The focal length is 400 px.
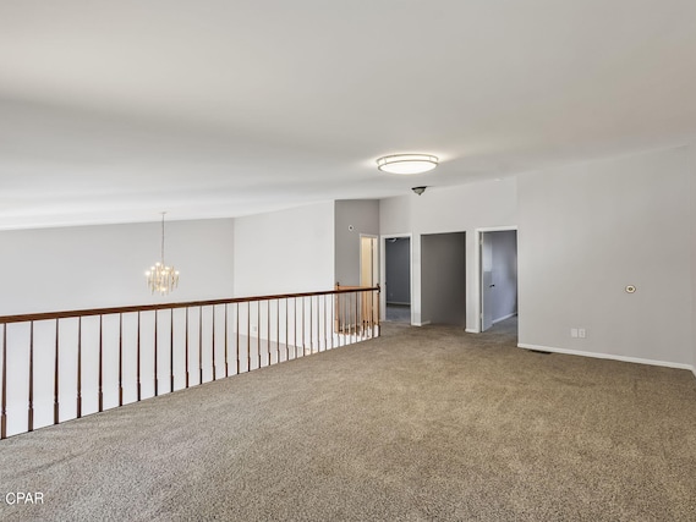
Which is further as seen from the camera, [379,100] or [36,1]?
[379,100]

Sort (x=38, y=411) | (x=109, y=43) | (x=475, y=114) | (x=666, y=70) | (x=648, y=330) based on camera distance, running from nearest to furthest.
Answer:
(x=109, y=43) → (x=666, y=70) → (x=475, y=114) → (x=648, y=330) → (x=38, y=411)

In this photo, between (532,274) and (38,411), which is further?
(38,411)

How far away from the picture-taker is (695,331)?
14.6 feet

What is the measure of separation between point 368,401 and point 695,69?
3321 millimetres

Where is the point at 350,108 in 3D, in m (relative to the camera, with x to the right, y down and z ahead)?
(0.02, -1.08, 2.85)

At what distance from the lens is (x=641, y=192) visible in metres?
4.82

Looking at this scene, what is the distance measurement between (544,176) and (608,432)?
12.0 ft

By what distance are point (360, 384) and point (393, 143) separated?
95.8 inches

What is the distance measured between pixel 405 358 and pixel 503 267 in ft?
14.7

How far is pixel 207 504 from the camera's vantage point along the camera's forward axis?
2.11m

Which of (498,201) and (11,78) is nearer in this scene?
(11,78)

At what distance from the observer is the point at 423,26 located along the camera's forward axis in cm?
188

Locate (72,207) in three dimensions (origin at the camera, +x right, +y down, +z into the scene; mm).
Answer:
(-4001, -781, 5842)

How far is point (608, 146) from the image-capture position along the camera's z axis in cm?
422

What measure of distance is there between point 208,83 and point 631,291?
17.1ft

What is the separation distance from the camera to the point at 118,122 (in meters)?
2.89

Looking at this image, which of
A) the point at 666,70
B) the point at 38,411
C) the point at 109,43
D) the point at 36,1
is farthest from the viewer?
the point at 38,411

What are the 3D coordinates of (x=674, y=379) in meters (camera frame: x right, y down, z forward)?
(3.44, 1.25, 4.24)

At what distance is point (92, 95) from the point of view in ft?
8.02

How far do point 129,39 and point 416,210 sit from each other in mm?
6365

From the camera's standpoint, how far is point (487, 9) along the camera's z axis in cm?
177

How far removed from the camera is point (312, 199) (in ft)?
24.6
